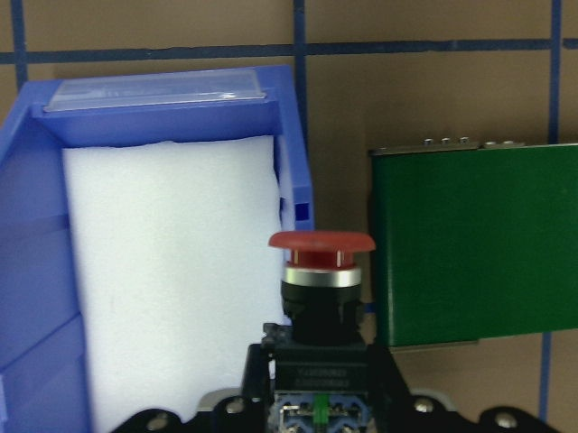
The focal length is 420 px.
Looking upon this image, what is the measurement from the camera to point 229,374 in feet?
1.195

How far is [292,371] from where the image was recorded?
134 millimetres

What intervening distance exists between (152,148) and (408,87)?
234 mm

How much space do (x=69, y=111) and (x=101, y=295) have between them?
0.150 m

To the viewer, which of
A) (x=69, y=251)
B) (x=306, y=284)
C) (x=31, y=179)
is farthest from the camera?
(x=69, y=251)

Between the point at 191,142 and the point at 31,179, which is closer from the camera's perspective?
the point at 31,179

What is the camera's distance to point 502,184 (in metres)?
0.330

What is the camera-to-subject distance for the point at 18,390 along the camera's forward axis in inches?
10.21

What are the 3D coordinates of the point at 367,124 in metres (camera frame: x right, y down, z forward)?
(0.070, -0.086, 0.385)

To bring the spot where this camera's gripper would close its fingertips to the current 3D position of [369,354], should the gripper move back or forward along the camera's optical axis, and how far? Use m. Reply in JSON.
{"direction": "back", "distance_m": 0.022}

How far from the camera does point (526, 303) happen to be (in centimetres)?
34.1

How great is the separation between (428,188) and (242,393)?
25.1cm

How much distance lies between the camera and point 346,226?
39.2 cm

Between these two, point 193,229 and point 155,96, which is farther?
point 193,229

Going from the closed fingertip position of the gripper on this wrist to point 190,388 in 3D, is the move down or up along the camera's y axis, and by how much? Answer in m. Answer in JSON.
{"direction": "down", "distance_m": 0.090}

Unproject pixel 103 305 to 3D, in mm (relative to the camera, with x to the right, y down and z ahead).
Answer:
(-157, 73, 351)

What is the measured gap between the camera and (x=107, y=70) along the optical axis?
0.363 m

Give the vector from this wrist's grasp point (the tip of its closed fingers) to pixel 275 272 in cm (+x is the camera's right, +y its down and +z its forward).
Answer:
(-2.7, -1.0, 20.0)

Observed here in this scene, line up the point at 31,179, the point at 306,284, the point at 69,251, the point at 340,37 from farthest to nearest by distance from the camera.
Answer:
the point at 340,37 → the point at 69,251 → the point at 31,179 → the point at 306,284

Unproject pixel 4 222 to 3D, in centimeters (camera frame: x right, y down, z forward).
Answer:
(-18.1, 0.3, 26.4)

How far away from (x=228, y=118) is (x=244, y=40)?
0.091 metres

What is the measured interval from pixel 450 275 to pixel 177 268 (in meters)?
0.223

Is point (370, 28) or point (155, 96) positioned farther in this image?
point (370, 28)

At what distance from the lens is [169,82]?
1.044 feet

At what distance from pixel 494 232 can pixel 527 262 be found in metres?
0.039

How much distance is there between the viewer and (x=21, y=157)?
28.6 centimetres

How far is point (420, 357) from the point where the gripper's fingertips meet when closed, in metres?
0.288
